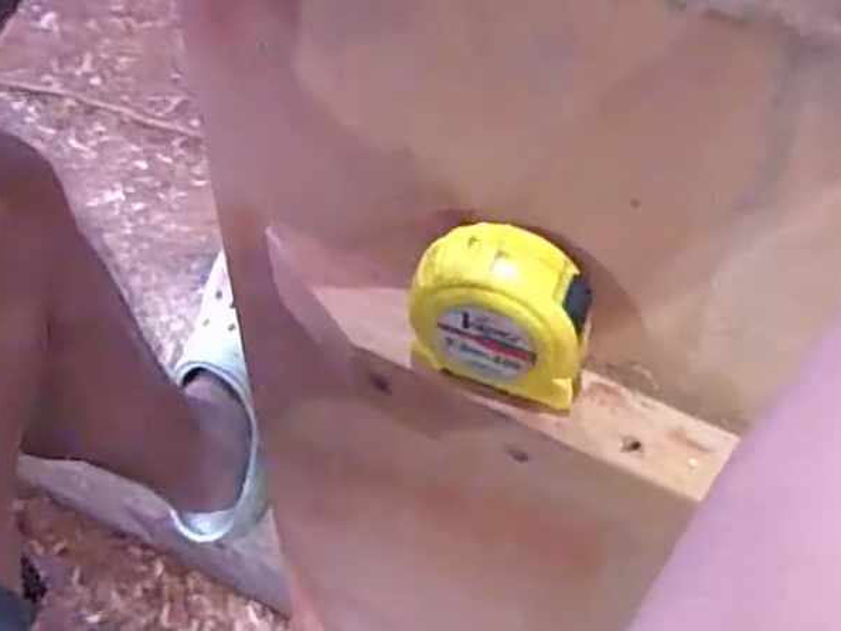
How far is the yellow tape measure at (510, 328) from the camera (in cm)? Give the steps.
Edges: (500, 222), (500, 397)
Physical span ~ 7.5 cm
Apparent span = 397 - 222 = 175 px
Focal length ~ 940 px
Depth = focal length * physical span / apparent span = 940 * 7.5 / 175 = 40.3 cm
